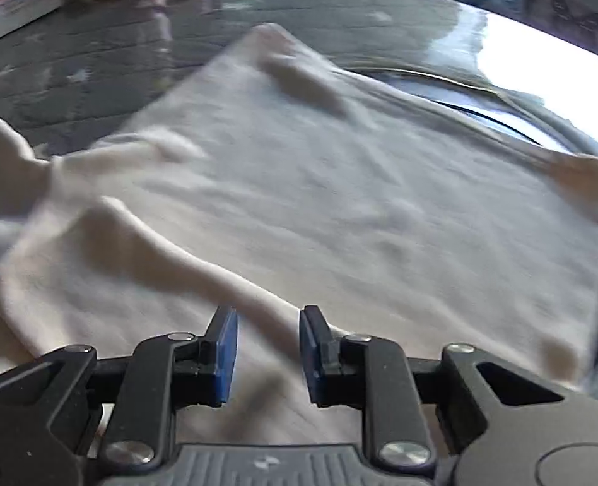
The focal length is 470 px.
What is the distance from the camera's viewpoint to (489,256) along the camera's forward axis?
8.75 inches

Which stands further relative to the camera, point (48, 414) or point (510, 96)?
point (510, 96)

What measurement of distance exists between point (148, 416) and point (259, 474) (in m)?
0.02

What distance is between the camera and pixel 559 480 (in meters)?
0.05

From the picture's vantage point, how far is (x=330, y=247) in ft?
0.73

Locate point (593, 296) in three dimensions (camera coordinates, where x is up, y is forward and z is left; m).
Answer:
(-0.030, 0.204, -0.150)

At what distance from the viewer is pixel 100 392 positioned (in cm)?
8.2

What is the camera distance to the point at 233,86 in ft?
1.00

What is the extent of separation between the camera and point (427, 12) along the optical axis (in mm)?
435

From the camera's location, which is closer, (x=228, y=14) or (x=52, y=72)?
(x=52, y=72)

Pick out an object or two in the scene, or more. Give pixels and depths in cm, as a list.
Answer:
- shirt (329, 195): 24.7 cm

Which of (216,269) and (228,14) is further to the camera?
(228,14)

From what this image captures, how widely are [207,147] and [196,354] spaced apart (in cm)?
18.9

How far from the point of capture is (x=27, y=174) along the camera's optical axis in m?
0.22

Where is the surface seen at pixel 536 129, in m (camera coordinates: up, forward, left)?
(0.079, 0.304, -0.175)

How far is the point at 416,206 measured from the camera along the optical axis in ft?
0.80

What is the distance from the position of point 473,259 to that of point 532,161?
4.05 inches

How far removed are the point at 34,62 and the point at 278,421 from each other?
0.37m
